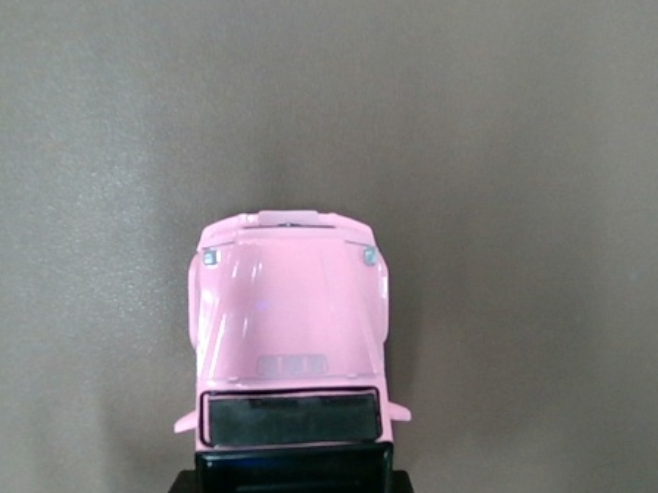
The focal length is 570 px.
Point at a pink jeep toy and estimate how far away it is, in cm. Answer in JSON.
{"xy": [289, 284], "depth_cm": 13.9}
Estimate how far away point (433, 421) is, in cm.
17.7
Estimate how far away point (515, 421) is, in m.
0.180
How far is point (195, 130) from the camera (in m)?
0.161
